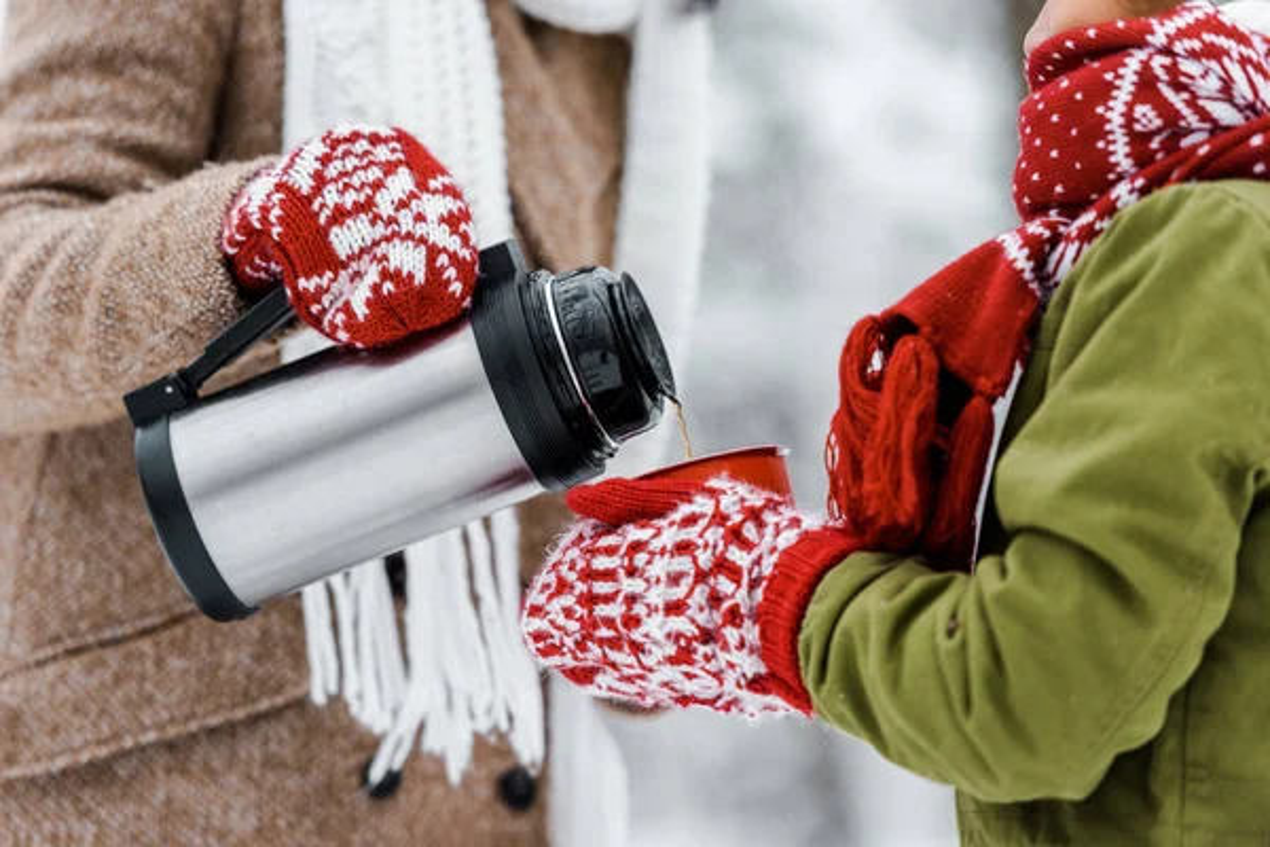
I'm curious how wide the red and white patterned mitten seen at <682, 593> is. Tell me briefly.
Close to 10.9 cm.

what length is the ribbed knit cuff seen at <794, 606>
Tell me briefly.
My estimate is 7.7 cm.

Estimate how far from the lens the silver thermos seen at <392, 433> is. Tell me briefly.
Depth: 99.2 cm.

Next: overall length of the silver thermos seen at <392, 433>. Tell me briefly.
I'd put the silver thermos seen at <392, 433> at 29.5 cm.

